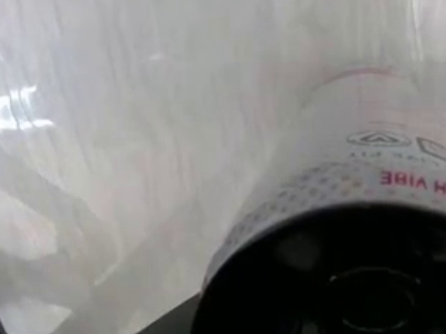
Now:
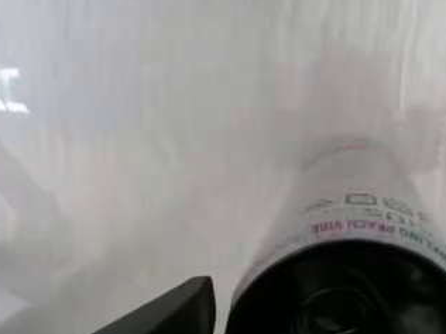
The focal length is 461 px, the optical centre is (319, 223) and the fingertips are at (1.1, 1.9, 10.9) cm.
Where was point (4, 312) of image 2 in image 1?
[47, 325]
